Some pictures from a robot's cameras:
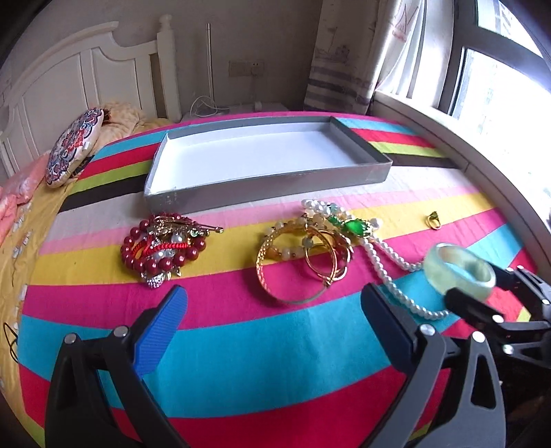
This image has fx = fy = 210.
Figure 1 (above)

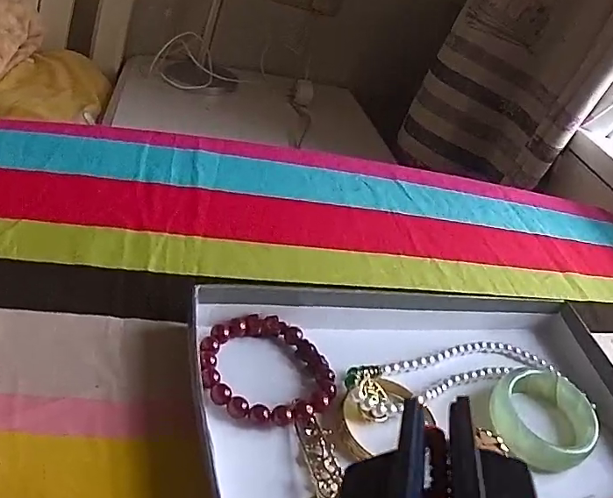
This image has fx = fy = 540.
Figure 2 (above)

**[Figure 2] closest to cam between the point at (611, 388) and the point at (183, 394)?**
point at (183, 394)

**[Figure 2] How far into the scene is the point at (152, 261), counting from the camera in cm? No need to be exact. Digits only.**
37

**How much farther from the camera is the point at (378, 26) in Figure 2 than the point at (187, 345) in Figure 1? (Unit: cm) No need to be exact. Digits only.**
102

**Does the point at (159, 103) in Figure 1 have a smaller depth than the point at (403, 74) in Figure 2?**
yes

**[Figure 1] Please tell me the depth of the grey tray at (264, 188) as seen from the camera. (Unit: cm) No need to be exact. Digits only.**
21

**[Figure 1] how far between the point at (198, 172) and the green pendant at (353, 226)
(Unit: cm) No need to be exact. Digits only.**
19

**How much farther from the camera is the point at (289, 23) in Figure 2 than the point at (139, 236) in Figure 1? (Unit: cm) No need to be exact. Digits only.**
93

